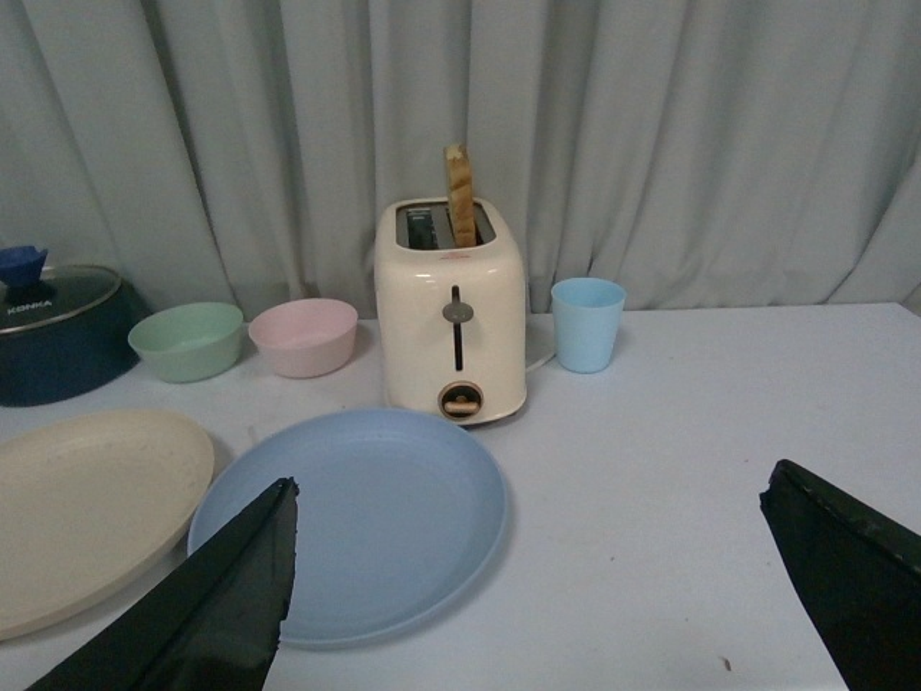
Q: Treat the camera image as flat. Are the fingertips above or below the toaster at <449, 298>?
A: below
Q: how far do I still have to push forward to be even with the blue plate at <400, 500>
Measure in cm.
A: 25.9 cm
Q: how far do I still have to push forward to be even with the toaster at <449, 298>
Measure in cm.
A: 34.9 cm
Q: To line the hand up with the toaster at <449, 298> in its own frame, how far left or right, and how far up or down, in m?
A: left by 0.019 m / down by 0.126 m
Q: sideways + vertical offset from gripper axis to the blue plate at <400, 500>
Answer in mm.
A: left by 57 mm / down by 260 mm
